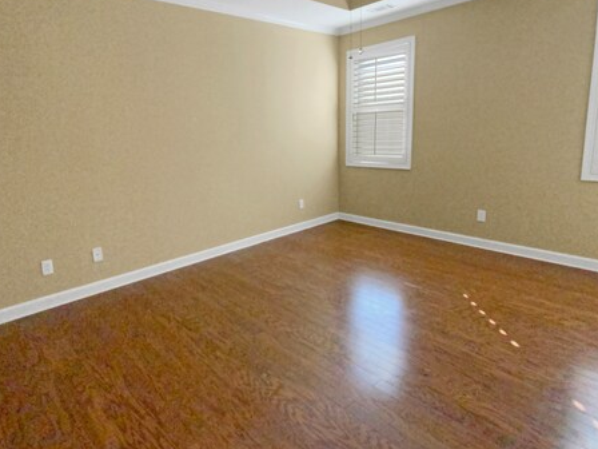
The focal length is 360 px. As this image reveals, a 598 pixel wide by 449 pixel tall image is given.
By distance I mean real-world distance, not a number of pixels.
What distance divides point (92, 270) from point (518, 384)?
2997mm

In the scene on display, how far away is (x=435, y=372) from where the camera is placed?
212cm

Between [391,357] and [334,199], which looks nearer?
[391,357]

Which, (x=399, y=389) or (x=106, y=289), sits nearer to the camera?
(x=399, y=389)

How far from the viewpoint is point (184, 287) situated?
121 inches

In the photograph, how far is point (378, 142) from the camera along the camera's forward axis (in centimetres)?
471

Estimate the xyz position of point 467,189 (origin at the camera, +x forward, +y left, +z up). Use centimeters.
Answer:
(407, -178, 40)

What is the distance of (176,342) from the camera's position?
7.57ft

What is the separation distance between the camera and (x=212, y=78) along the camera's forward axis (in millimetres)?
3410

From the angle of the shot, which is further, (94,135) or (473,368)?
(94,135)

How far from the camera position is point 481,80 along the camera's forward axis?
3.74 meters

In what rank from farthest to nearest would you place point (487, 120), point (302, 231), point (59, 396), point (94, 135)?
point (302, 231) > point (487, 120) > point (94, 135) > point (59, 396)

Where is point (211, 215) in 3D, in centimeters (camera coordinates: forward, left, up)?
(371, 94, 10)

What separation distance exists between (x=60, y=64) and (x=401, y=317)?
311 centimetres

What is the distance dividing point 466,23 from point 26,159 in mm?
4237

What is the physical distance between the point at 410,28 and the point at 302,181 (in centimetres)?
217

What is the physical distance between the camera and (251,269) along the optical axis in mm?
3494

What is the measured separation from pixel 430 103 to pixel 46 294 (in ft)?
13.8

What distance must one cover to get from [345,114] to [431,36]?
1389mm

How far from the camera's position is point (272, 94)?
4053mm

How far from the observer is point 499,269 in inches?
139

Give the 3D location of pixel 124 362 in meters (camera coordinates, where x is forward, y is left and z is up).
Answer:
(2.10, 1.04, -0.81)

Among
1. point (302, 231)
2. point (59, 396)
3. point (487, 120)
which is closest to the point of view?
point (59, 396)
